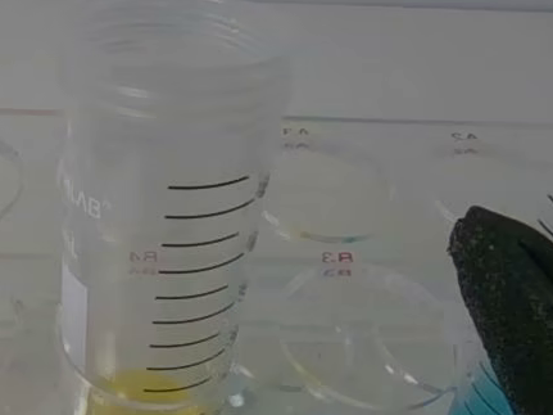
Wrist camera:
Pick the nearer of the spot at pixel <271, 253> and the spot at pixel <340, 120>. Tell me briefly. That would be the spot at pixel <271, 253>.
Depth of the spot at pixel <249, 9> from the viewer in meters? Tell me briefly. About 0.355 metres.
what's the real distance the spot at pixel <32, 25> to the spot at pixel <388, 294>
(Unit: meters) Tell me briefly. Roughly 0.176 metres in a straight line.
